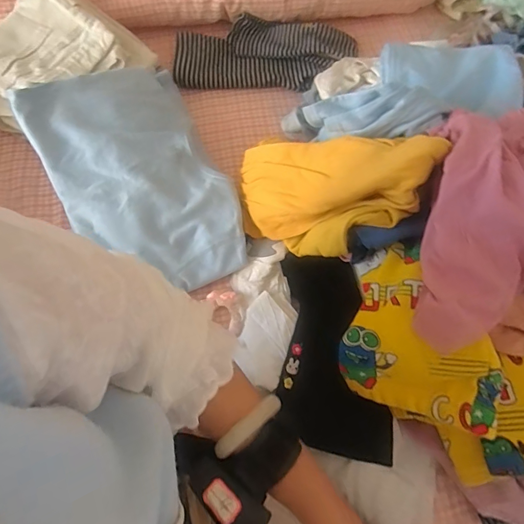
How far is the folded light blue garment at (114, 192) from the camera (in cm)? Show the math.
Edge pixels: (85, 75), (195, 290)
Real size ≈ 33.2 cm
Size in pixels = sqrt((195 - 85)^2 + (290 - 75)^2) = 242 px
Focal length ≈ 400 px
Distance = focal length * real size / size in pixels = 400 * 33.2 / 242 = 54.9 cm
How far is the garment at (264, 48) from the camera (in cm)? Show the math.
Edge pixels: (174, 51), (357, 54)
Real size ≈ 32.5 cm
Size in pixels = sqrt((357 - 174)^2 + (54 - 51)^2) = 183 px
Distance = focal length * real size / size in pixels = 400 * 32.5 / 183 = 71.0 cm
